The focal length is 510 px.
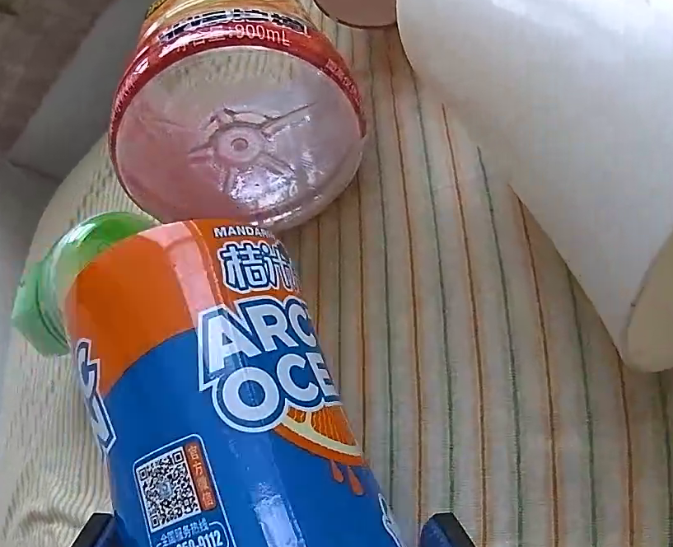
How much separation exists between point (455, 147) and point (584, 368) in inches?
3.20

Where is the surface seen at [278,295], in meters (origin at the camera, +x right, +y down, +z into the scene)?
(-0.013, 0.005, 0.117)

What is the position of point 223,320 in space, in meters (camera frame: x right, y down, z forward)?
(-0.024, 0.010, 0.106)

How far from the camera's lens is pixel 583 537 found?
9.1 centimetres

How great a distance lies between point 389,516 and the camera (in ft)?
0.317

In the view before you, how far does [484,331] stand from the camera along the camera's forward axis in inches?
5.07

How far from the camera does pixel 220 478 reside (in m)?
0.086

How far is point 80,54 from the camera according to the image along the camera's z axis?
1.504 ft

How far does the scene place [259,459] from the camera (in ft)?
0.292

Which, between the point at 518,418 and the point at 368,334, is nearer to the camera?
the point at 518,418

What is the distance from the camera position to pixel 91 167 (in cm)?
41.9

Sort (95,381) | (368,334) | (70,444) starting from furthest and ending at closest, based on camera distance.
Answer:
(70,444), (368,334), (95,381)

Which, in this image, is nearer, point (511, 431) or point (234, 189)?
point (511, 431)

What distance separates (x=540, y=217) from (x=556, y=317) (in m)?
0.041

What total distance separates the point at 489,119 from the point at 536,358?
0.060 meters

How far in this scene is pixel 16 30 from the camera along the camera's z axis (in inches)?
16.23

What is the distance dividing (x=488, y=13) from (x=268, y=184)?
0.104 meters
